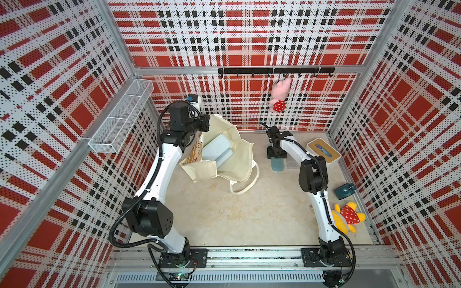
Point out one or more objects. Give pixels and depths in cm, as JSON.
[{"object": "pink plush pig toy", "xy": [277, 103], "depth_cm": 99.7}]
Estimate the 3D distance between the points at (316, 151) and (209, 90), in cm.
73.3
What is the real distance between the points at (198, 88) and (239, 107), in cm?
27.3
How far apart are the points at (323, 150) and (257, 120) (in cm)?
46.9
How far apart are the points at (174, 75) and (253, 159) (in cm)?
62.6
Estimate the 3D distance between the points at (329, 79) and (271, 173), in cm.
62.1
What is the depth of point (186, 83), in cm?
99.4
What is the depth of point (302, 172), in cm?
65.6
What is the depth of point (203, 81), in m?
0.99
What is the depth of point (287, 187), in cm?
96.3
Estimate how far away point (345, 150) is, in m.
1.12
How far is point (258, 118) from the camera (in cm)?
122.3
